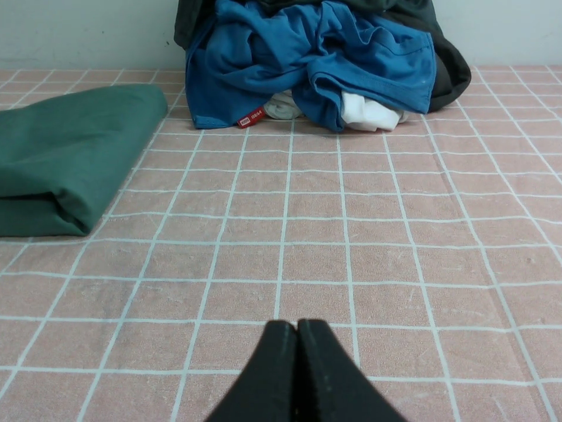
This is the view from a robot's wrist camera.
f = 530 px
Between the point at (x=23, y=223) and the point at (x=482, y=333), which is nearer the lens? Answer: the point at (x=482, y=333)
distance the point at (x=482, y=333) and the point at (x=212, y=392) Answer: 17.2 centimetres
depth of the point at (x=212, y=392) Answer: 29.0 centimetres
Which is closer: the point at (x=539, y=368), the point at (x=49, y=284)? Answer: the point at (x=539, y=368)
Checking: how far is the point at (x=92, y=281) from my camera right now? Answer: 37.2 centimetres
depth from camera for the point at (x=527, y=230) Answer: 42.8 centimetres
